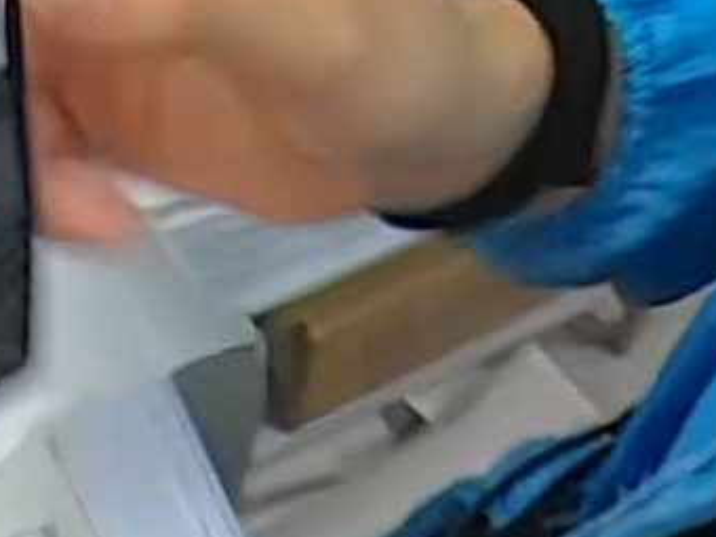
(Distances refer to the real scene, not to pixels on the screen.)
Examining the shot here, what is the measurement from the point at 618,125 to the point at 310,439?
0.861 m

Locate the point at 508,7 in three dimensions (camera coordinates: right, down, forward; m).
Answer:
(0.033, -0.059, 0.346)

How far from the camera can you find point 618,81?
0.376 meters

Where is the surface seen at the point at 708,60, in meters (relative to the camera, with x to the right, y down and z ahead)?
(0.086, -0.052, 0.390)

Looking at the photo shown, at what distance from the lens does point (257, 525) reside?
1228 millimetres

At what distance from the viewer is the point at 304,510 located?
1.244 m

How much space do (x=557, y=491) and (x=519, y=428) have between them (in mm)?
676

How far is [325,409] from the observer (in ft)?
3.943

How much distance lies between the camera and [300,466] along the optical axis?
4.056ft

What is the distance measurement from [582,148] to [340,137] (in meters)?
0.091

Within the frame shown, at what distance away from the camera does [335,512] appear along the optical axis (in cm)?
124.4

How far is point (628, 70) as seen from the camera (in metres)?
0.378

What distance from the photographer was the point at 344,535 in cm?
121.4

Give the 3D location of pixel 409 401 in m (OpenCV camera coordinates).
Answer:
(0.042, 0.111, 1.258)

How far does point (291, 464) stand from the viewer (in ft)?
4.040
